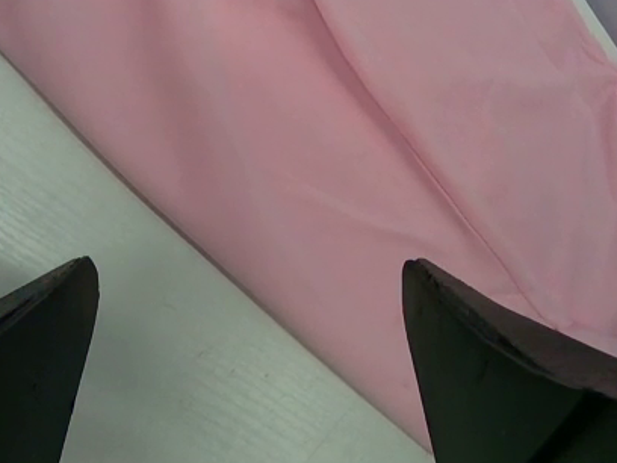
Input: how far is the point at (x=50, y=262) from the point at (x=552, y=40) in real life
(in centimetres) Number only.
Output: 35.5
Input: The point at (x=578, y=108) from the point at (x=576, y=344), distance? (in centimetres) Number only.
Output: 37.6
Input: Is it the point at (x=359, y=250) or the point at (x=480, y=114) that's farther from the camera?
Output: point at (x=480, y=114)
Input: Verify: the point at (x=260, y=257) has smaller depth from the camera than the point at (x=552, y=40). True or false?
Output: True.
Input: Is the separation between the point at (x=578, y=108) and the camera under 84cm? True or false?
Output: True.
